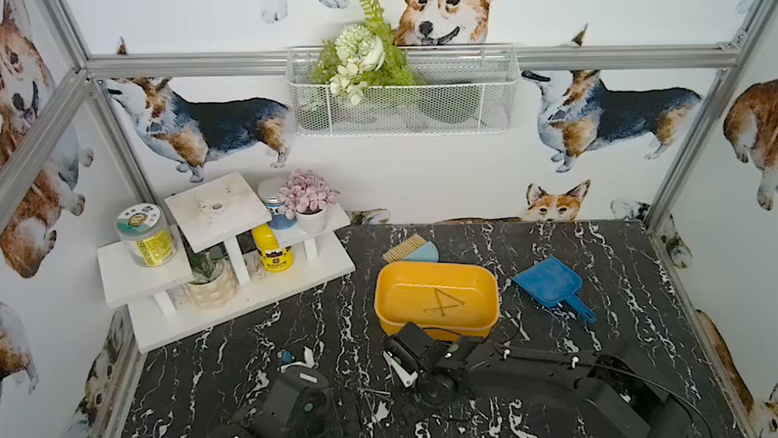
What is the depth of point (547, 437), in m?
0.910
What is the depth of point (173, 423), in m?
0.933
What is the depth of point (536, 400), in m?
0.602
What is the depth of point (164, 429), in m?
0.927
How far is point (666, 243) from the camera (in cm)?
125.5
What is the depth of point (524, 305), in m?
1.097
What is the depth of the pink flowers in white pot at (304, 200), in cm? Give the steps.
Real span ≈ 9.4 cm
Edges: (282, 186), (326, 213)
Span in the image = √((326 - 282)² + (213 - 186)²) = 52 px
Focal length ≈ 520 px
Distance from the camera = focal length × real span / span in the image = 520 × 9.4 / 52 = 94.0 cm
